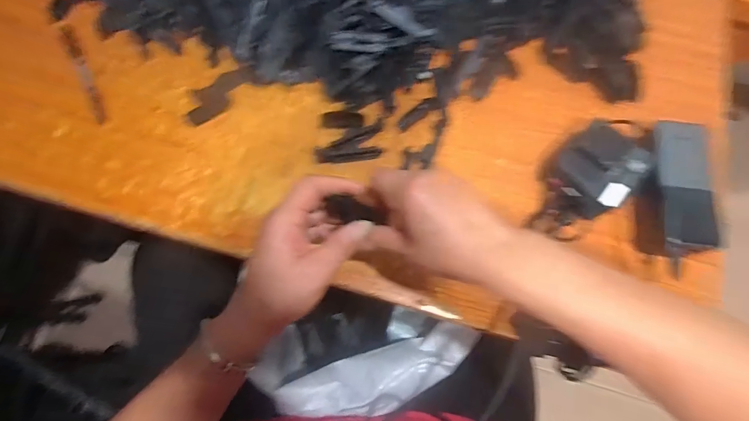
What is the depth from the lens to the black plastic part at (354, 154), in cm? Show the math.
Edge pixels: (315, 156), (381, 154)
Actual size across the line of sight ≈ 7.0 cm
Apparent size = √((381 − 315)² + (156 − 154)²) = 66 px
Focal length ≈ 390 px
Depth = focal length × actual size / apparent size = 390 × 7.0 / 66 = 41.4 cm
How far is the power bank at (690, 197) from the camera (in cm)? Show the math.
Edge pixels: (677, 121), (694, 251)
Actual size across the line of sight ≈ 13.2 cm
Apparent size = √((694 − 677)² + (251 − 121)²) = 131 px
Depth = focal length × actual size / apparent size = 390 × 13.2 / 131 = 39.3 cm
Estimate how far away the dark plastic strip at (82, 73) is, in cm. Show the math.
Edge pixels: (63, 25), (105, 122)
Actual size across the line of sight ≈ 12.2 cm
Apparent size = √((105 − 63)² + (122 − 25)²) = 106 px
Depth = focal length × actual size / apparent size = 390 × 12.2 / 106 = 44.9 cm
